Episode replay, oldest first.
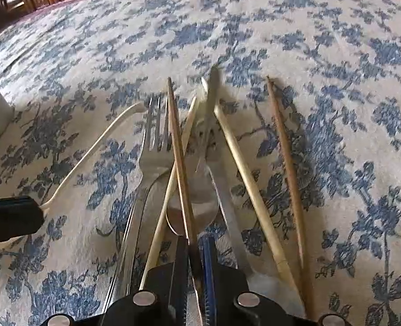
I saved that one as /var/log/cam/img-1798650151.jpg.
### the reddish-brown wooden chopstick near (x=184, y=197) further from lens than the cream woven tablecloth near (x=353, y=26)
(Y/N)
N

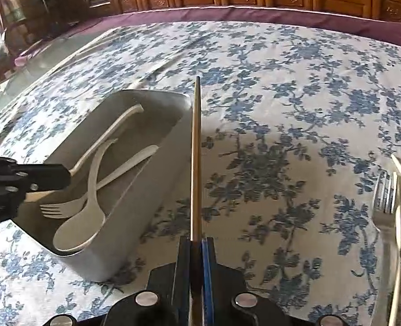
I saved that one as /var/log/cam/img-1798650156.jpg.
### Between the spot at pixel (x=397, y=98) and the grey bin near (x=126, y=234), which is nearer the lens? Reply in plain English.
In this photo, of the grey bin near (x=126, y=234) and the spot at pixel (x=397, y=98), the one closer to the camera is the grey bin near (x=126, y=234).

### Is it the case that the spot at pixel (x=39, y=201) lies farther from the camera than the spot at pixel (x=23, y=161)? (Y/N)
N

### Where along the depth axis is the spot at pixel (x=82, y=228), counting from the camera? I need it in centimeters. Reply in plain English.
The spot at pixel (x=82, y=228) appears at a camera distance of 23.2 cm.

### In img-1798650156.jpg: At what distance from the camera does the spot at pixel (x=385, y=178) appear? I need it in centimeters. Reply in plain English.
The spot at pixel (x=385, y=178) is at a depth of 23.5 cm.

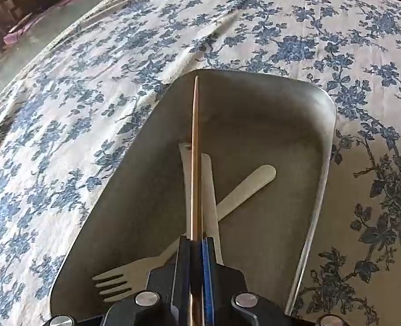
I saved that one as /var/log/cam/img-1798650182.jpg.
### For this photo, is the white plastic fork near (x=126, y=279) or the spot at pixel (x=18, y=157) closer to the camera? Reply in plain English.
Of the spot at pixel (x=18, y=157) and the white plastic fork near (x=126, y=279), the one nearer the lens is the white plastic fork near (x=126, y=279).

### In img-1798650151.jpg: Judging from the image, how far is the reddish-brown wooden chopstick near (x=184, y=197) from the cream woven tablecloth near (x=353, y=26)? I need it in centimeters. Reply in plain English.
Going straight from the reddish-brown wooden chopstick near (x=184, y=197) to the cream woven tablecloth near (x=353, y=26) covers 30.6 cm.

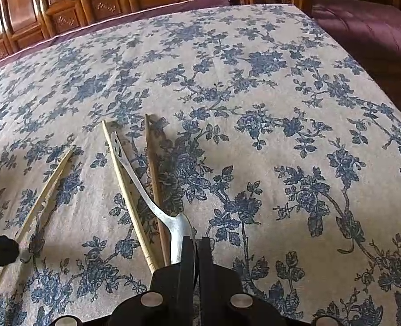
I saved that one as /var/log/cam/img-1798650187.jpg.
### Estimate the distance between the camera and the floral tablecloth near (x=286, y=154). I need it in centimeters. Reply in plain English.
The camera is separated from the floral tablecloth near (x=286, y=154) by 20.8 cm.

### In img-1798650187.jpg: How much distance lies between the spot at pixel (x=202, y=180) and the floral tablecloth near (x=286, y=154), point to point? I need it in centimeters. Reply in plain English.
The segment joining the spot at pixel (x=202, y=180) and the floral tablecloth near (x=286, y=154) has a length of 6.9 cm.

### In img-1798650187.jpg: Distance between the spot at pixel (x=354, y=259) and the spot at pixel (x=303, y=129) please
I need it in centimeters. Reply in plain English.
The 3D distance between the spot at pixel (x=354, y=259) and the spot at pixel (x=303, y=129) comes to 12.2 cm.

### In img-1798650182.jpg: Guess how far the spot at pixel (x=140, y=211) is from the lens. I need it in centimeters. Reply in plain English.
The scene depth at the spot at pixel (x=140, y=211) is 19.3 cm.

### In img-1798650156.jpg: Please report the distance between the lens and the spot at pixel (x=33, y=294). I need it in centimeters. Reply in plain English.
The spot at pixel (x=33, y=294) appears at a camera distance of 20.7 cm.

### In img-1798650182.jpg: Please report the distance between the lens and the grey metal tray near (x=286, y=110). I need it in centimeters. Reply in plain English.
The depth of the grey metal tray near (x=286, y=110) is 20.0 cm.

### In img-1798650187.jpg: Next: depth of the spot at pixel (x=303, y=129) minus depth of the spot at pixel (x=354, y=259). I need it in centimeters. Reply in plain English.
The front-to-back separation from the spot at pixel (x=354, y=259) back to the spot at pixel (x=303, y=129) is 8.4 cm.

